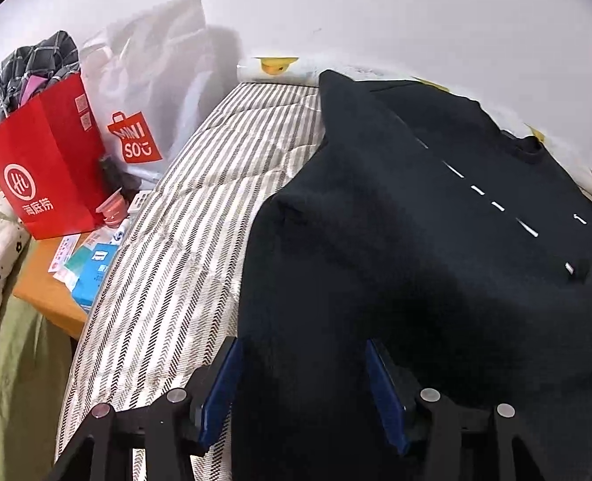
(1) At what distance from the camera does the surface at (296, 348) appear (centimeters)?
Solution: 11.5 cm.
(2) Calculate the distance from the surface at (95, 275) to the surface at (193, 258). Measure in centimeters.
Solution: 21.6 cm.
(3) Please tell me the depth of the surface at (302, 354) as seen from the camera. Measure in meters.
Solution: 0.114 m.
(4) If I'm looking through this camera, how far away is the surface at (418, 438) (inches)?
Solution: 2.1 in.
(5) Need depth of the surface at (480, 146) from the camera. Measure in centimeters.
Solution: 27.7 cm.
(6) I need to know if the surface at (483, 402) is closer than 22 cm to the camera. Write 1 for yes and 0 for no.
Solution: 1
